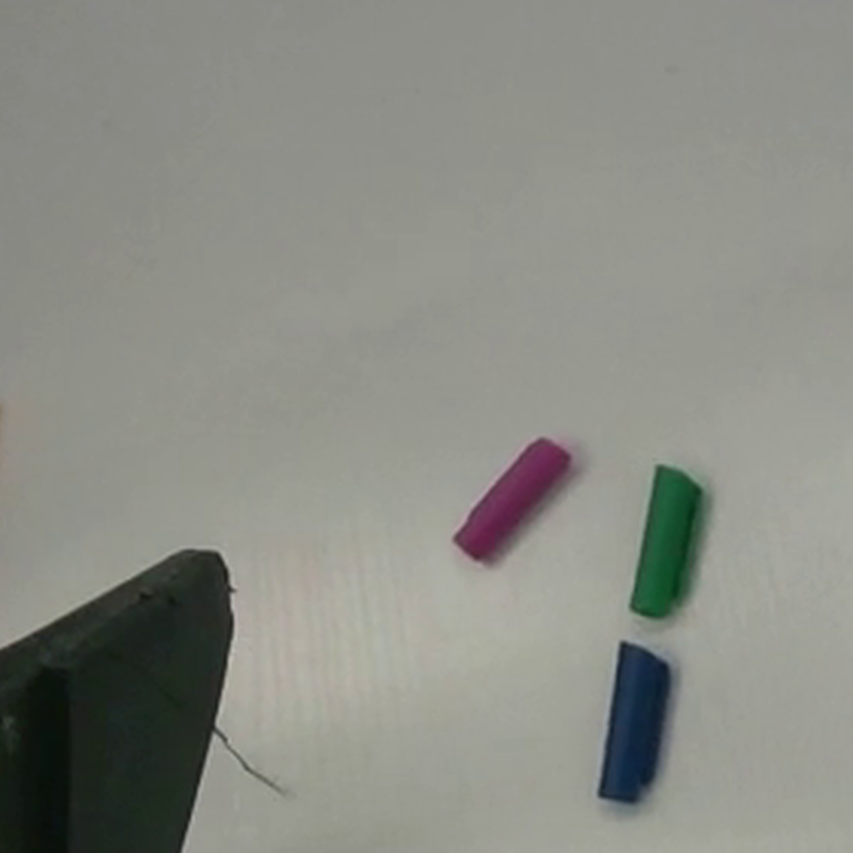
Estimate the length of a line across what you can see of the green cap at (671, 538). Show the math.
Real size ≈ 4.0 cm
Edge pixels: (657, 616), (683, 473)
Size in pixels = √((683 − 657)² + (616 − 473)²) = 145 px
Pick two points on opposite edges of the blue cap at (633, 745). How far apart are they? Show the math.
Real size ≈ 3.9 cm
Edge pixels: (625, 801), (647, 651)
Size in pixels = √((647 − 625)² + (801 − 651)²) = 152 px
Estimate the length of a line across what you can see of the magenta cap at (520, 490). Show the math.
Real size ≈ 4.3 cm
Edge pixels: (465, 554), (561, 444)
Size in pixels = √((561 − 465)² + (554 − 444)²) = 146 px
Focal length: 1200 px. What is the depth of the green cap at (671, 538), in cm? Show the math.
Distance = focal length × real size / size in pixels = 1200 × 4.0 / 145 = 33.1 cm
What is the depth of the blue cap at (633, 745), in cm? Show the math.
Distance = focal length × real size / size in pixels = 1200 × 3.9 / 152 = 30.8 cm
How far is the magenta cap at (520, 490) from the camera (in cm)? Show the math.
Distance = focal length × real size / size in pixels = 1200 × 4.3 / 146 = 35.3 cm
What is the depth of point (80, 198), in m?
0.468
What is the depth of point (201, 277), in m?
0.431
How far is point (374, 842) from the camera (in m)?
0.335
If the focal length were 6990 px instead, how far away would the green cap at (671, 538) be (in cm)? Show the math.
Distance = focal length × real size / size in pixels = 6990 × 4.0 / 145 = 192.8 cm
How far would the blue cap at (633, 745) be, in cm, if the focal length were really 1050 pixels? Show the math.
Distance = focal length × real size / size in pixels = 1050 × 3.9 / 152 = 26.9 cm
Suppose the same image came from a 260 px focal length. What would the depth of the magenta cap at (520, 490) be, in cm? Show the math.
Distance = focal length × real size / size in pixels = 260 × 4.3 / 146 = 7.7 cm
